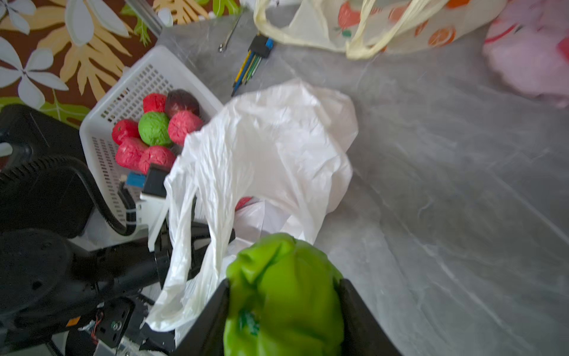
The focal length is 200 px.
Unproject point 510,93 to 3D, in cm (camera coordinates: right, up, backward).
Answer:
(34.3, 11.8, -29.9)

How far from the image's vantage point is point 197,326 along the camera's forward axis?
0.066 m

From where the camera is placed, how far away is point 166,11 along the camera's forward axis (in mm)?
686

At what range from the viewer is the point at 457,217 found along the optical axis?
27.3cm

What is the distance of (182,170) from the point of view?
0.557 ft

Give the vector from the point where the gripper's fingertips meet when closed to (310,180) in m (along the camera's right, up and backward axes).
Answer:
(0.027, 0.048, -0.101)

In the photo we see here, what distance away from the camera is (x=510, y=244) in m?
0.247

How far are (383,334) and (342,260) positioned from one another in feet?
0.832

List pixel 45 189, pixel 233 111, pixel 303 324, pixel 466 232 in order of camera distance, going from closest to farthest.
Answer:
1. pixel 303 324
2. pixel 233 111
3. pixel 466 232
4. pixel 45 189

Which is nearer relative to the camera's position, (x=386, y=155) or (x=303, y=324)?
(x=303, y=324)

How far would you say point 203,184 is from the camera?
157mm

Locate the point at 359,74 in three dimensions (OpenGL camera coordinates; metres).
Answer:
(0.150, 0.188, -0.393)

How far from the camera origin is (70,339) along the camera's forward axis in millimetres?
379

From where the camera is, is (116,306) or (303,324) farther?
(116,306)

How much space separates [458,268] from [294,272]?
29.3 centimetres

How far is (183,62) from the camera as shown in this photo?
23.53 inches

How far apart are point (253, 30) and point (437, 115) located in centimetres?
48.3

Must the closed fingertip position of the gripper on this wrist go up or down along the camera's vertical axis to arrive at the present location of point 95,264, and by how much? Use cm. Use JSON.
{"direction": "down", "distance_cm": 3.3}

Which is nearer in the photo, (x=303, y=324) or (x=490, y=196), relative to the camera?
(x=303, y=324)

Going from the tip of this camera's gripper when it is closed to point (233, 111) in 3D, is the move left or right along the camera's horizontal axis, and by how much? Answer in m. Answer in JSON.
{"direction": "left", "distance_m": 0.041}

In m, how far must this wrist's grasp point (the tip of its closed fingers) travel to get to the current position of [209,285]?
0.095

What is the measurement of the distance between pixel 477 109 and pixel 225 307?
0.422m

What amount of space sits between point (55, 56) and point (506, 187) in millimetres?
975

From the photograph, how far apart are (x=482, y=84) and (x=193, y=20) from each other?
0.814 m

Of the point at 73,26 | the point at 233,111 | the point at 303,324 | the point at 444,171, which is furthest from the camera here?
the point at 73,26

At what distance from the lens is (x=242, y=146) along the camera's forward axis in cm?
16.6

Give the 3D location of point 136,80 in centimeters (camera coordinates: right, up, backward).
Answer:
(-34.6, 21.4, -47.0)
